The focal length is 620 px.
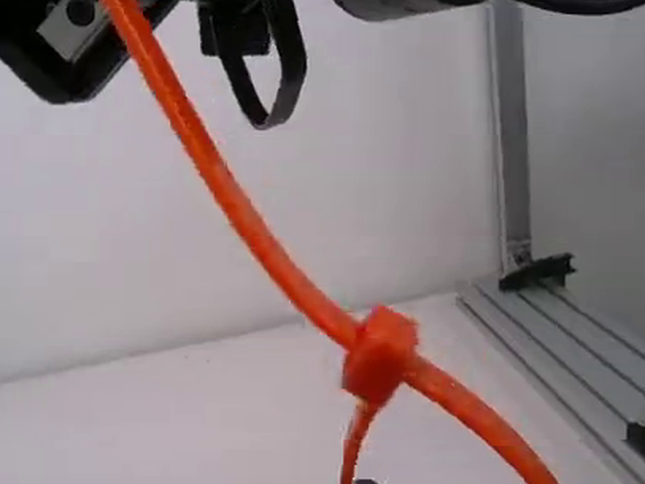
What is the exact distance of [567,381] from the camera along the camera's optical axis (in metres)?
0.625

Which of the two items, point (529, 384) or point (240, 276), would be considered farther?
point (240, 276)

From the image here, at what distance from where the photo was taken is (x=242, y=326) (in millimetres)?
927

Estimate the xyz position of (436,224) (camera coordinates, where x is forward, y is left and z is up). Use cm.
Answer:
(92.7, -17.0, 2.5)

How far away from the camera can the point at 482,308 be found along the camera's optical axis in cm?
82.9

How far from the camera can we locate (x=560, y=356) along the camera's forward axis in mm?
664

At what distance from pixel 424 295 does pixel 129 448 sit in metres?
0.489

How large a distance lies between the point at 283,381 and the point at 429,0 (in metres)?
0.616

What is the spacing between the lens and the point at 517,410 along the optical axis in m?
0.631

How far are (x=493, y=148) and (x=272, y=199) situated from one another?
0.321m

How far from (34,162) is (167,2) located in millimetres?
763

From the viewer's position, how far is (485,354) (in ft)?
2.477

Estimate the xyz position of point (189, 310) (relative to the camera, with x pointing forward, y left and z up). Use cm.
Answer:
(90.8, 19.3, -10.1)

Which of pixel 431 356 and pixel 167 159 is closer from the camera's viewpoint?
pixel 431 356

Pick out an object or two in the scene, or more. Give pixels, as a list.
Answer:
- cable tie (378, 356)

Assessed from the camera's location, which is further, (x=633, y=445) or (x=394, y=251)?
(x=394, y=251)

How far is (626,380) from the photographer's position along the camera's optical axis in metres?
0.596

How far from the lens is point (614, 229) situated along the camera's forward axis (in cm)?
94.2
